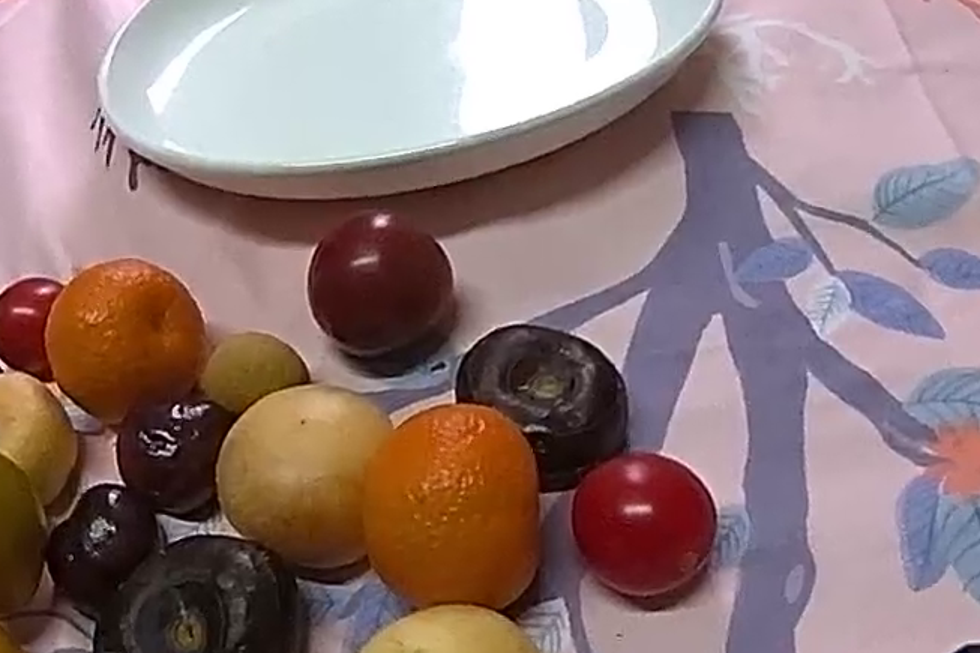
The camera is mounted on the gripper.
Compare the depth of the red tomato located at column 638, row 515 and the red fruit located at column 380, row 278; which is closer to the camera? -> The red tomato is nearer the lens.
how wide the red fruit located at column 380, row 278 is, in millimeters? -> Close to 40 millimeters.
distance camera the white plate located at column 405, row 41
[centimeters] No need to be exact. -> Somewhere near 37 centimeters.
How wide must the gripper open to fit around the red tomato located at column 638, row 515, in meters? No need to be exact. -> I'd say 0.03 meters.
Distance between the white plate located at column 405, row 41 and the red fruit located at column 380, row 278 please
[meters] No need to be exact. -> Somewhere around 0.18 meters.
